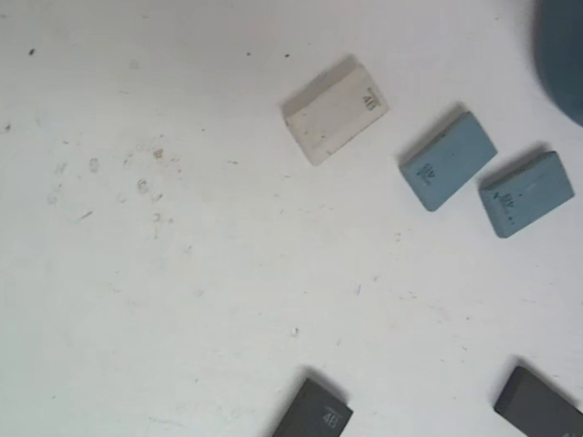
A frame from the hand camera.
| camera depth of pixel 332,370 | 26.5 centimeters. |
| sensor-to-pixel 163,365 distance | 24.8 centimeters. |
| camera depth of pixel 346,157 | 26.7 centimeters. |
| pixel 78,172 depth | 24.0 centimeters. |
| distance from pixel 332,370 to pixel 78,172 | 14.2 centimeters. |
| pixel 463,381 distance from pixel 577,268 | 8.4 centimeters. |
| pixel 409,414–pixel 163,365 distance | 11.9 centimeters. |
